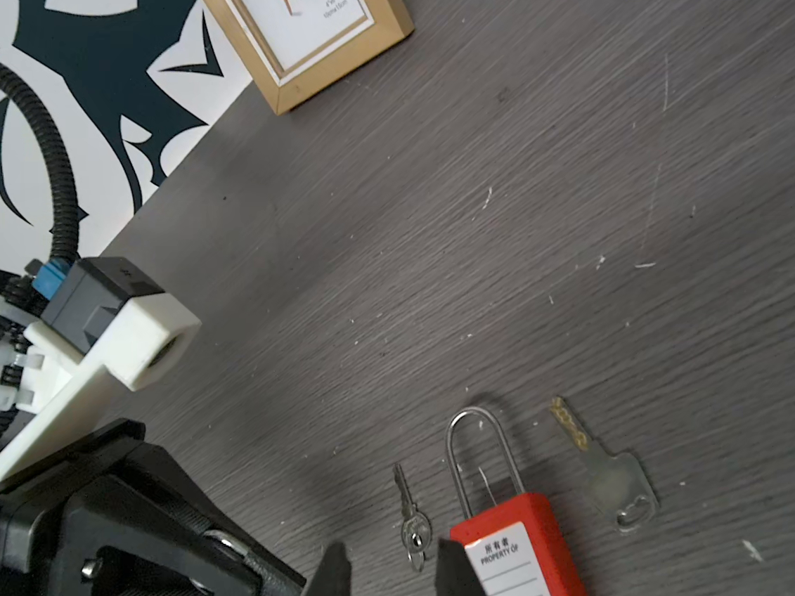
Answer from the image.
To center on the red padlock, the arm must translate right.
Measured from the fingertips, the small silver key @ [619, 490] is 11.7 centimeters away.
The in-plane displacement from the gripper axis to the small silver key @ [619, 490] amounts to 8.5 centimeters to the right and 5.1 centimeters down.
